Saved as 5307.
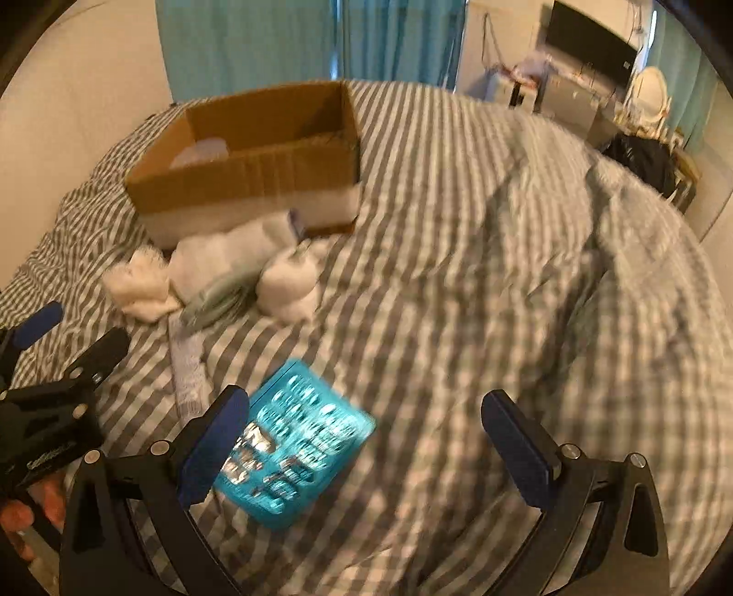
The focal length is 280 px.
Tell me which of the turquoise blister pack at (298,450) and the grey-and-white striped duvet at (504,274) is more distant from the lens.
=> the grey-and-white striped duvet
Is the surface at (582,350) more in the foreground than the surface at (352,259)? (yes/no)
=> yes
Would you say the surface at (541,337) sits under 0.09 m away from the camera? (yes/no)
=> no
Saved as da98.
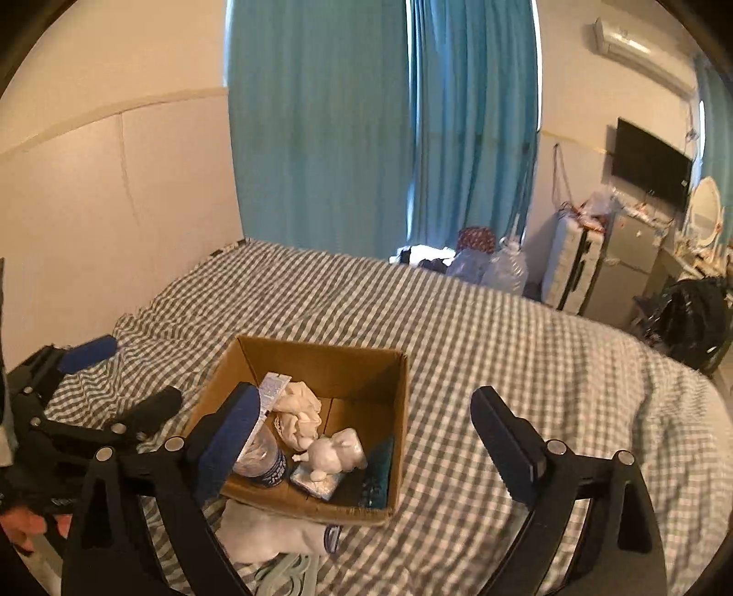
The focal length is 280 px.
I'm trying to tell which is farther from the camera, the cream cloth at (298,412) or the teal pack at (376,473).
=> the cream cloth
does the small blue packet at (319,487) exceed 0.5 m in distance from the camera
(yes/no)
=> no
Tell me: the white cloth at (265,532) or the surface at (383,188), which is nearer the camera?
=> the white cloth at (265,532)
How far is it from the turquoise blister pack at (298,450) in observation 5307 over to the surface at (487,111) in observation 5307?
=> 0.590 m
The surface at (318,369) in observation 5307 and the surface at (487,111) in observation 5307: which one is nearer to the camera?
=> the surface at (318,369) in observation 5307
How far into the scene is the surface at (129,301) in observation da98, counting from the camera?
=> 0.493 m
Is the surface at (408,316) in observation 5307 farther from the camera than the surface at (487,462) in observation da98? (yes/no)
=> no
